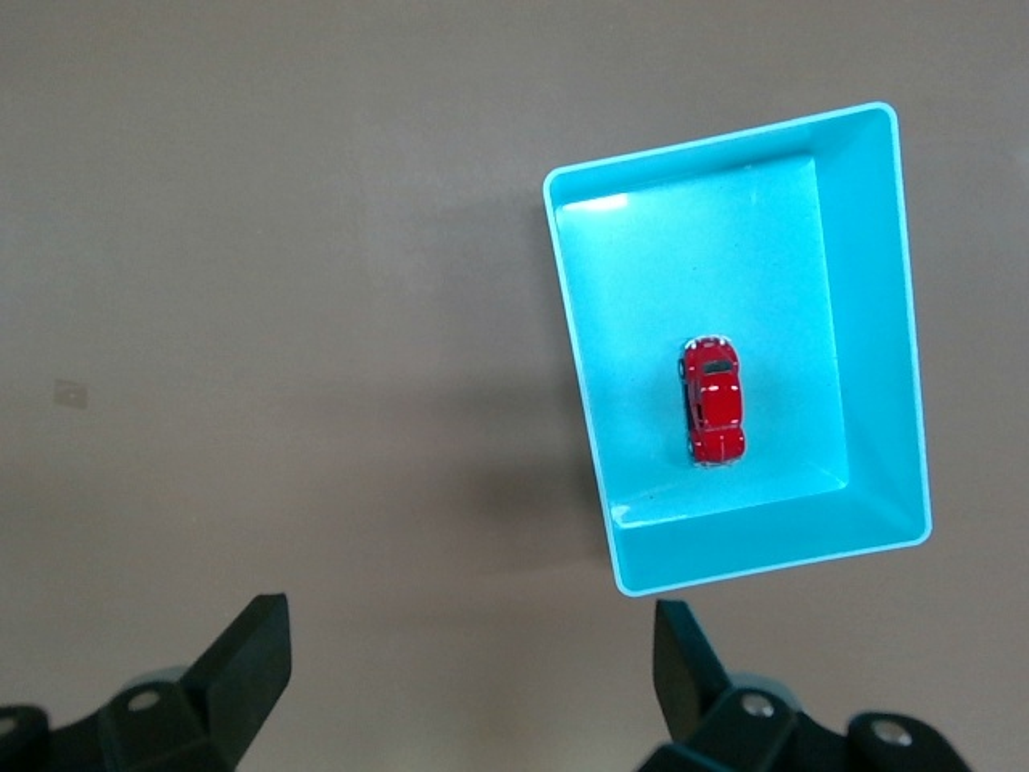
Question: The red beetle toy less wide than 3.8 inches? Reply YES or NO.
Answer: YES

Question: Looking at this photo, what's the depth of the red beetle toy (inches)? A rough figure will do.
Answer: 20

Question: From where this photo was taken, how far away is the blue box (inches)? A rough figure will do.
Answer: 19

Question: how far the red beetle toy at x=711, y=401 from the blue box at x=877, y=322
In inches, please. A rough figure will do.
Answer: 5

